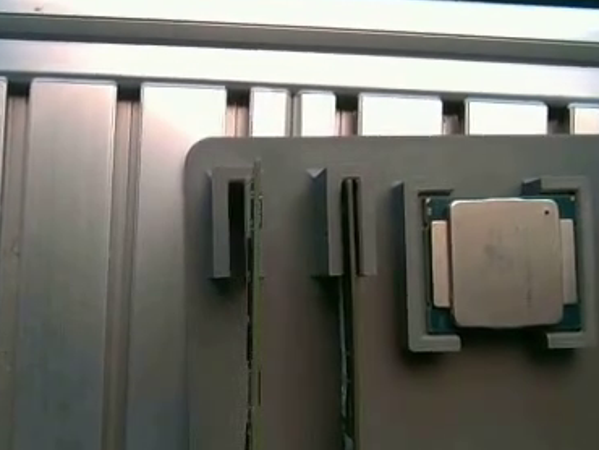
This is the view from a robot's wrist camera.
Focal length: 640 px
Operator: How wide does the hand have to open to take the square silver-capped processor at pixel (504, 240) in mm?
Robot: 37
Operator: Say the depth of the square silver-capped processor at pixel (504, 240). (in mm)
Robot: 211
